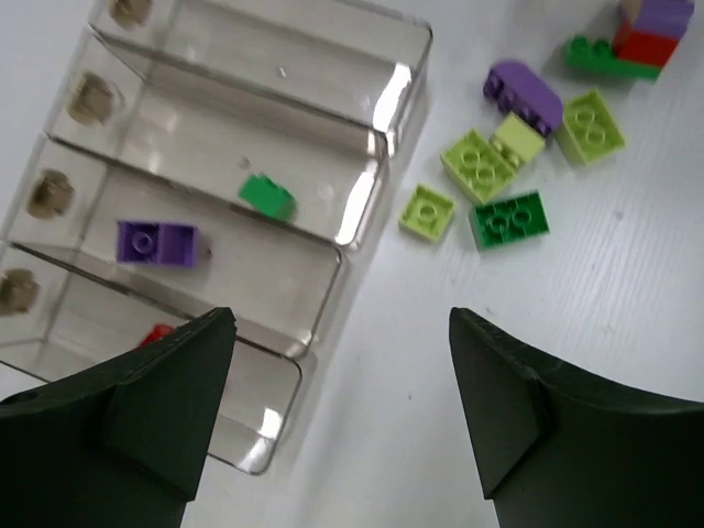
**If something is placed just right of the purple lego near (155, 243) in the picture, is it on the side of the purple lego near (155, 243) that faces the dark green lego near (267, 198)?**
yes

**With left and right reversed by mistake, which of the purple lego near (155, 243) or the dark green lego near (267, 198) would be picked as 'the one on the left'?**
the dark green lego

